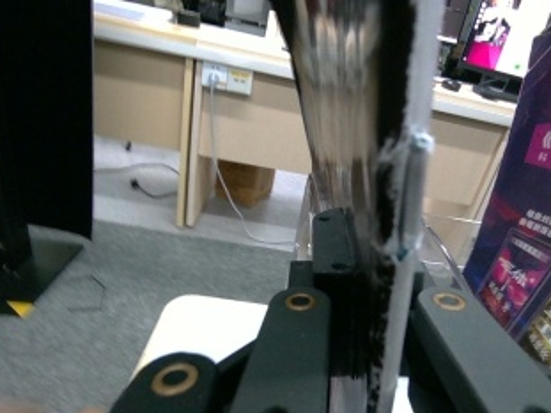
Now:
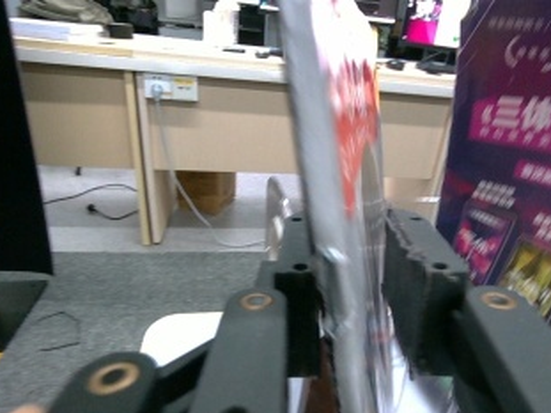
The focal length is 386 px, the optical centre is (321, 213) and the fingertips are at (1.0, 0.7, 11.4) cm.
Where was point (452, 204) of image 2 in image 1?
[495, 229]
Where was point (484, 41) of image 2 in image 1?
out of view
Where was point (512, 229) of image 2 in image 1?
out of view
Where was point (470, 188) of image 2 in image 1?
[517, 215]
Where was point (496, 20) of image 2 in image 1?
out of view
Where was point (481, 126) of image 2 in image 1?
[539, 151]
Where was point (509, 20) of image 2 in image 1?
out of view
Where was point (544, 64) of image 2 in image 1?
out of view
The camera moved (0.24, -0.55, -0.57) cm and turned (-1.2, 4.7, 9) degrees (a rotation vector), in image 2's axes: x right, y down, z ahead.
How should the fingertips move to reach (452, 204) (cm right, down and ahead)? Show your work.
Same point in image 1: (495, 229)
Lens distortion: small
With the camera's turn undone = (495, 229) rotated by (1.2, -4.7, -9) degrees = (458, 196)
Parallax in y = 196 - 204 = -8 px, too small to triangulate
Depth ≈ 27.6 cm
Right of the camera = (x - centre x) · depth / focal length = (452 - 321) · 27.6 / 386 = 9.4 cm
Down from the camera = (y - centre y) · depth / focal length = (204 - 213) · 27.6 / 386 = -0.6 cm
From the fingertips = (right, down, depth) - fingertips = (9.4, -0.6, 27.6) - (1.0, 0.7, 11.4) = (8.4, -1.3, 16.2) cm
Between the fingers? no
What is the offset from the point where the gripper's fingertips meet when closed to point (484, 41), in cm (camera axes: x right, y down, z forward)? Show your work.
Same point in image 1: out of view, so can't triangulate
Depth ≈ 22.2 cm
Right of the camera ≈ 9.5 cm
Down from the camera ≈ -10.0 cm
From the fingertips = (right, down, depth) - fingertips = (9.5, -10.0, 22.2) - (1.0, 0.7, 11.4) = (8.5, -10.7, 10.8) cm
Between the fingers? no
